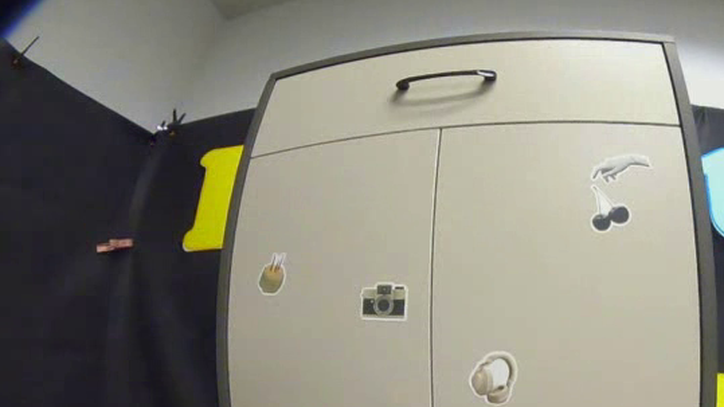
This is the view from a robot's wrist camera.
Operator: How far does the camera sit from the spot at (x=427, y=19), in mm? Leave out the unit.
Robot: 1462
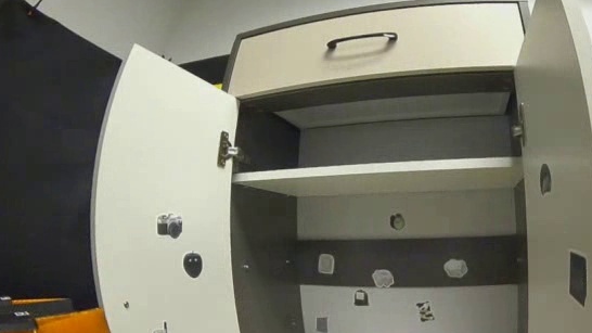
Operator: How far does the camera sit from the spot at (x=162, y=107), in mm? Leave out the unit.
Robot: 407
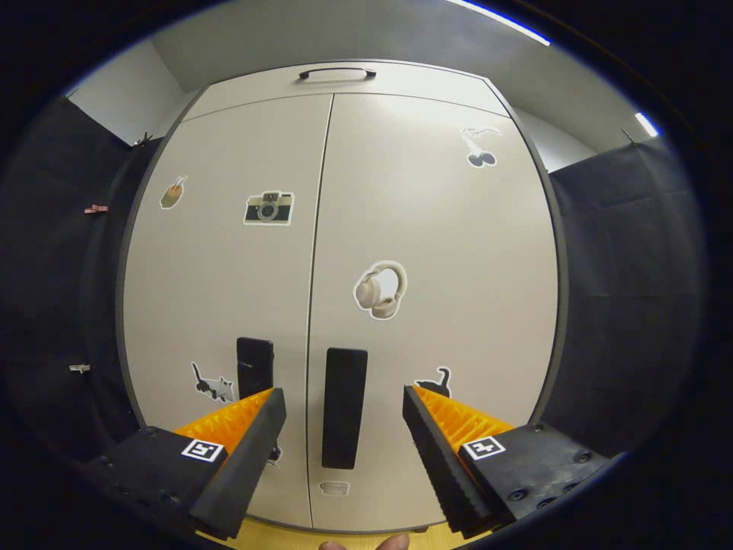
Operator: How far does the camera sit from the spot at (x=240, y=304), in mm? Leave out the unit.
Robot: 194
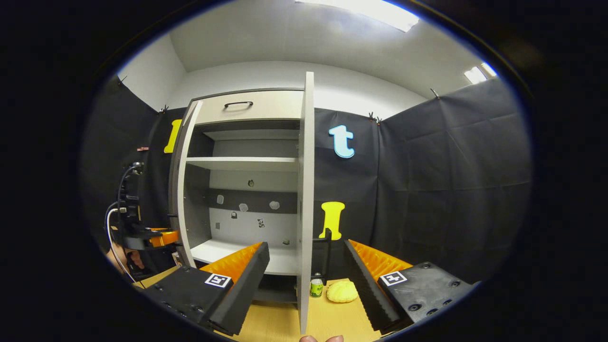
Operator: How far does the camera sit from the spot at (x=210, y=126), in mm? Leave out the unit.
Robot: 430
